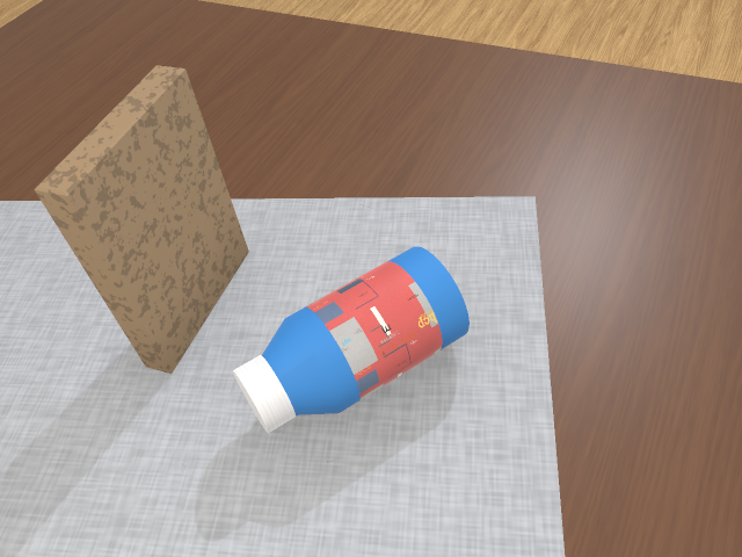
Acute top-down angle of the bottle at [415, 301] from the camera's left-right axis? 33 degrees
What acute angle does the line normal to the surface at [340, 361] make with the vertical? 46 degrees
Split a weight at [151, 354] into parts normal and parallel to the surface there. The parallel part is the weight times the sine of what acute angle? 90 degrees
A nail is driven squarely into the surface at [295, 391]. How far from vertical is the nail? 60 degrees
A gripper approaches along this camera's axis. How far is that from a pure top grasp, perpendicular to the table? 42 degrees
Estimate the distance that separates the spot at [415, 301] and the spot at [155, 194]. 11.9 cm
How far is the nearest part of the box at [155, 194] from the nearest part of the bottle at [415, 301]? 4.4 cm
